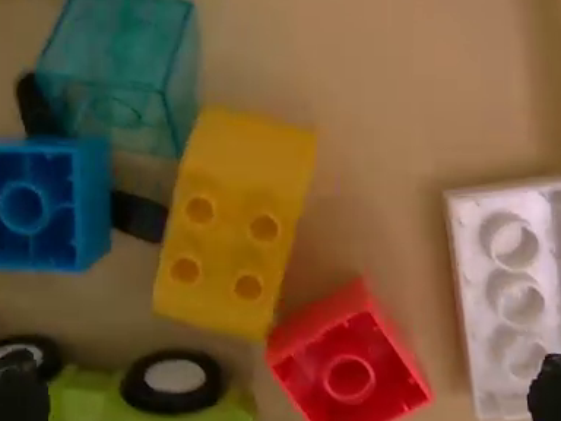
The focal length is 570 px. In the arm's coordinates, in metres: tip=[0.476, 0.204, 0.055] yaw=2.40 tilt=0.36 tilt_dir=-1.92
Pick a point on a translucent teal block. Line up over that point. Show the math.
Translucent teal block: pixel (117, 65)
Where the gripper would land: (321, 267)
Offset right in the picture ≈ -0.046 m
Offset up in the picture ≈ 0.057 m
Picture right, in the arm's axes = (cos(yaw), sin(yaw)) = (cos(2.40), sin(2.40)) = (-0.737, 0.675)
Picture up, in the arm's axes = (-sin(yaw), cos(yaw)) = (-0.675, -0.737)
Move = offset right × picture right + offset up × picture up = -0.046 × (-0.737, 0.675) + 0.057 × (-0.675, -0.737) = (-0.005, -0.073) m
Target = tip + move = (0.476, 0.204) + (-0.005, -0.073) = (0.471, 0.131) m
Distance to move = √((-0.005)² + (-0.073)²) = 0.073 m
Lined up before the move (within 0.02 m)? 0.073 ≥ 0.02, so no
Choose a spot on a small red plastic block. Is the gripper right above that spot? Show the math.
Small red plastic block: pixel (349, 363)
Where the gripper would land: (321, 267)
Offset right in the picture ≈ 0.009 m
Offset up in the picture ≈ -0.020 m
Picture right, in the arm's axes = (cos(yaw), sin(yaw)) = (cos(2.40), sin(2.40)) = (-0.737, 0.675)
Picture up, in the arm's axes = (-sin(yaw), cos(yaw)) = (-0.675, -0.737)
Move = offset right × picture right + offset up × picture up = 0.009 × (-0.737, 0.675) + (-0.020) × (-0.675, -0.737) = (0.007, 0.021) m
Target = tip + move = (0.476, 0.204) + (0.007, 0.021) = (0.483, 0.225) m
Distance to move = √(0.007² + 0.021²) = 0.022 m
Lined up (within 0.02 m)? 0.022 ≥ 0.02, so no
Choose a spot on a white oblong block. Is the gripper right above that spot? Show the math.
White oblong block: pixel (517, 297)
Where the gripper would land: (321, 267)
Offset right in the picture ≈ 0.054 m
Offset up in the picture ≈ -0.005 m
Picture right, in the arm's axes = (cos(yaw), sin(yaw)) = (cos(2.40), sin(2.40)) = (-0.737, 0.675)
Picture up, in the arm's axes = (-sin(yaw), cos(yaw)) = (-0.675, -0.737)
Move = offset right × picture right + offset up × picture up = 0.054 × (-0.737, 0.675) + (-0.005) × (-0.675, -0.737) = (-0.036, 0.040) m
Target = tip + move = (0.476, 0.204) + (-0.036, 0.040) = (0.440, 0.244) m
Distance to move = √((-0.036)² + 0.040²) = 0.054 m
Lined up (within 0.02 m)? 0.054 ≥ 0.02, so no
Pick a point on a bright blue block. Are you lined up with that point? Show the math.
Bright blue block: pixel (35, 206)
Where the gripper would land: (321, 267)
Offset right in the picture ≈ -0.071 m
Offset up in the picture ≈ 0.021 m
Picture right, in the arm's axes = (cos(yaw), sin(yaw)) = (cos(2.40), sin(2.40)) = (-0.737, 0.675)
Picture up, in the arm's axes = (-sin(yaw), cos(yaw)) = (-0.675, -0.737)
Move = offset right × picture right + offset up × picture up = -0.071 × (-0.737, 0.675) + 0.021 × (-0.675, -0.737) = (0.038, -0.063) m
Target = tip + move = (0.476, 0.204) + (0.038, -0.063) = (0.514, 0.141) m
Distance to move = √(0.038² + (-0.063)²) = 0.074 m
Lined up (within 0.02 m)? 0.074 ≥ 0.02, so no
